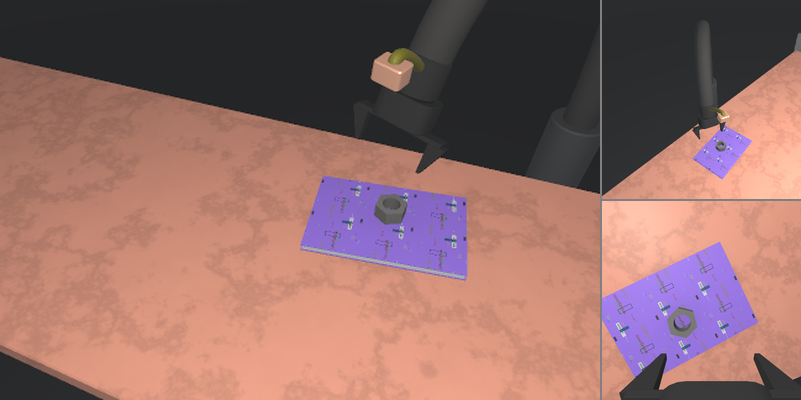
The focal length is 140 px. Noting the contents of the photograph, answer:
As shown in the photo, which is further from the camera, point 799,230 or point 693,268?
point 799,230

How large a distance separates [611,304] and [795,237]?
0.320 meters

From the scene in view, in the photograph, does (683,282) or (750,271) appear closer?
(683,282)

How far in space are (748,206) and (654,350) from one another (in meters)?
0.277

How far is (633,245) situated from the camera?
0.704 feet

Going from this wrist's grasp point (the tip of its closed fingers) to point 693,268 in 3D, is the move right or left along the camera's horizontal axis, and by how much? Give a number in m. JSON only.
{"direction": "left", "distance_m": 0.022}

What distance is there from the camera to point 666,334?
0.702ft

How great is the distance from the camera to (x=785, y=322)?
0.243 metres

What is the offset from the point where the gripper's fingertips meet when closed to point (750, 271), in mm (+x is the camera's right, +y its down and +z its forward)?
(74, -108, 88)

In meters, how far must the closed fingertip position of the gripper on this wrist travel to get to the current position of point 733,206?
0.233

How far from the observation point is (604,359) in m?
0.216

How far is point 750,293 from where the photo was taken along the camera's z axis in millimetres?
235

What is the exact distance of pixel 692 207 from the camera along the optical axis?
22.1 centimetres

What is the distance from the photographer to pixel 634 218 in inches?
8.39

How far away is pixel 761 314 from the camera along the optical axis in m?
0.239

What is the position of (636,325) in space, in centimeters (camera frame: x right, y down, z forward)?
(-9.9, 3.7, 20.9)

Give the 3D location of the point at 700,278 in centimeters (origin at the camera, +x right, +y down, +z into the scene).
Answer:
(-0.2, -3.5, 21.6)

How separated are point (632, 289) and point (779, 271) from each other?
0.797 feet

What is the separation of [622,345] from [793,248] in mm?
322

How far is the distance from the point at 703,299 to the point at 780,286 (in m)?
0.138

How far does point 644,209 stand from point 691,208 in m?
0.073

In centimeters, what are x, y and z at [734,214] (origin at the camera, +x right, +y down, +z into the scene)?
(5.5, -14.2, 22.8)

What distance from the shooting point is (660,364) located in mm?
129
